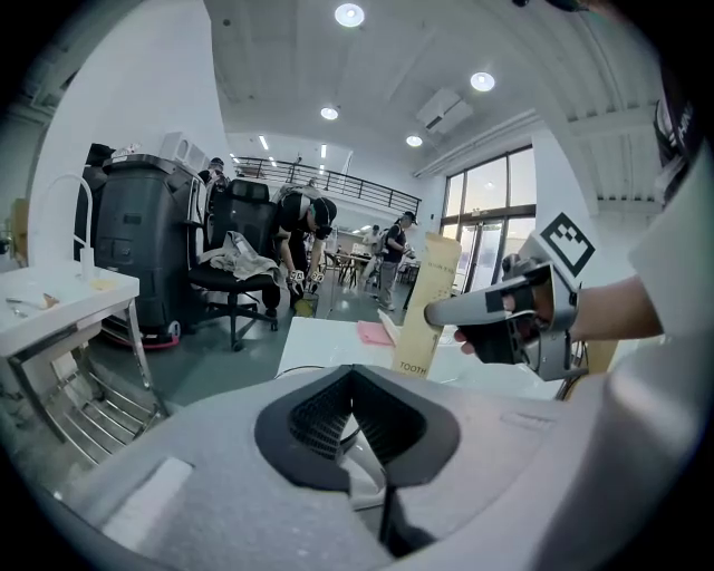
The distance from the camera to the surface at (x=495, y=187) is 345.9cm.
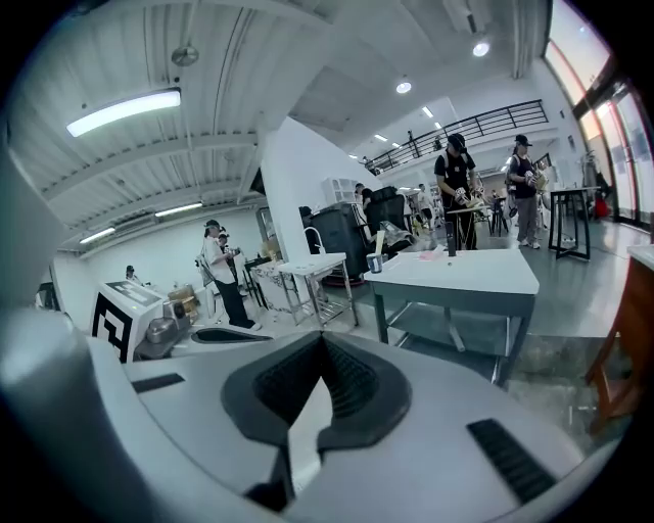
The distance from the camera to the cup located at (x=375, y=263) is 71.1cm.
